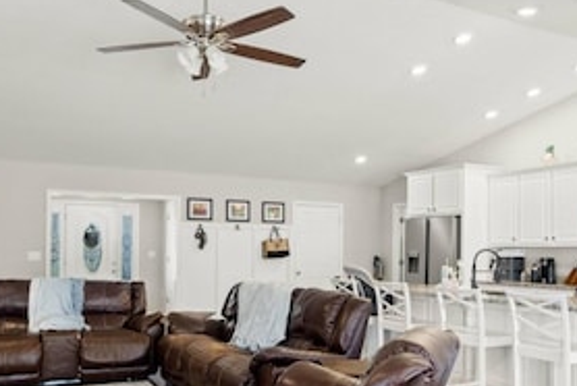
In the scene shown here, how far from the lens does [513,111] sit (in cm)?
790

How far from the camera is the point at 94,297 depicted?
18.4 ft

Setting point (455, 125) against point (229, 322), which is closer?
point (229, 322)

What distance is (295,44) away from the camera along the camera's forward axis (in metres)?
5.55

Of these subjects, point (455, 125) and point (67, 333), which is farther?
point (455, 125)

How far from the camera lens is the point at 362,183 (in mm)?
10120

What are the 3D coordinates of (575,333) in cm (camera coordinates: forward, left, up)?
(426, -206, -103)

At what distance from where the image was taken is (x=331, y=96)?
22.3 ft

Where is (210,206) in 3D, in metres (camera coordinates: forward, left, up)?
(8.80, 1.23, -0.23)

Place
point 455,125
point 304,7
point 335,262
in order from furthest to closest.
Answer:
point 335,262 > point 455,125 > point 304,7

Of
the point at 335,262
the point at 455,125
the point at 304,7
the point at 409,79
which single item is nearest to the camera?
the point at 304,7

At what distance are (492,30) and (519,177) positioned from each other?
99.5 inches

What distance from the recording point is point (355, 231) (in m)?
10.1

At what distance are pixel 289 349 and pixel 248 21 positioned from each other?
2241mm

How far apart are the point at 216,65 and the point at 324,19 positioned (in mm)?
1825

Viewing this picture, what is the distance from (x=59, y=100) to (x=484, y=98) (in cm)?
500

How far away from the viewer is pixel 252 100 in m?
6.68

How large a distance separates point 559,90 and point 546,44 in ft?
4.64

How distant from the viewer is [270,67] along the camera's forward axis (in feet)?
19.5

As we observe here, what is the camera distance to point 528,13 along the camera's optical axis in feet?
15.7

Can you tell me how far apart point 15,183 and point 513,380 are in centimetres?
633

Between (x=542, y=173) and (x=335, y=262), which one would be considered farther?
(x=335, y=262)

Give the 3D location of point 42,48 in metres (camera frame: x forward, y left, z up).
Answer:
(5.10, 2.22, 1.28)
